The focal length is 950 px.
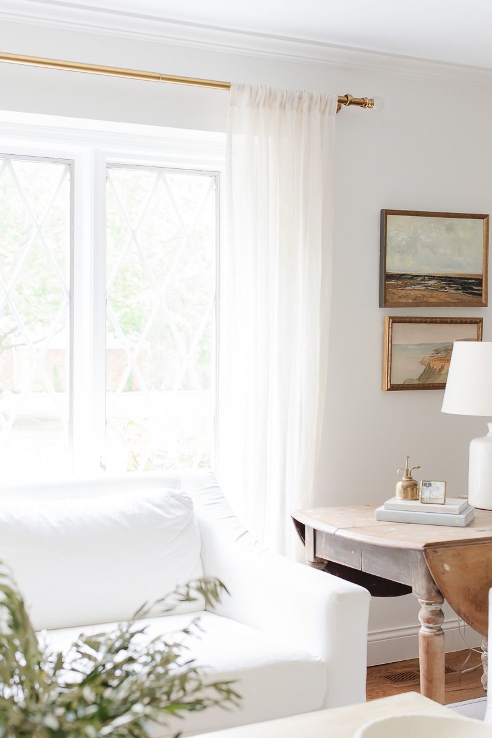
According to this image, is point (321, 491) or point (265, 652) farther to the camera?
point (321, 491)

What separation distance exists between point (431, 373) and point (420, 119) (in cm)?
105

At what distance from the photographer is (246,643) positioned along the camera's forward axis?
260 centimetres

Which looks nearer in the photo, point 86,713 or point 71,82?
point 86,713

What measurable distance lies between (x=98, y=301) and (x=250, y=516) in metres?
0.97

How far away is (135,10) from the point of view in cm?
323

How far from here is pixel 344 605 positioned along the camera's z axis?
2.58m

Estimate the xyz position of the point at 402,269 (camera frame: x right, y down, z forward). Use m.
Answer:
(0.63, -0.40, 3.88)

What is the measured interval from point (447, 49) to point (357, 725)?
8.81 feet

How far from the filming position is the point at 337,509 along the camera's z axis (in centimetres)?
346

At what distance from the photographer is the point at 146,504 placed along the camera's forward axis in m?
3.03

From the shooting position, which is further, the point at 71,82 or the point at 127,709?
the point at 71,82

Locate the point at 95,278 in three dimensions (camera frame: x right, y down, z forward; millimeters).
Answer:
(-562, -337, 3521)

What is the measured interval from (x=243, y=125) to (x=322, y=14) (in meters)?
0.47

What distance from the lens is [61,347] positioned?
3.51 m

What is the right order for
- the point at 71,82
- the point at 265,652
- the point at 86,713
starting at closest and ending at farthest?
1. the point at 86,713
2. the point at 265,652
3. the point at 71,82

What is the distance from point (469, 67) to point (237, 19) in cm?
111

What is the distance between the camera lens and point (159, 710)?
118cm

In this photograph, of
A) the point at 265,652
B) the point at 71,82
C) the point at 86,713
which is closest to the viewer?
the point at 86,713

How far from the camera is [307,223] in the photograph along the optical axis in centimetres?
358

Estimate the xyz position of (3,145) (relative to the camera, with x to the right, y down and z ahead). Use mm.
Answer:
(-871, -803, 3372)

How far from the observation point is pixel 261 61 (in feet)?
11.8

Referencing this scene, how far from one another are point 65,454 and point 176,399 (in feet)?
1.60
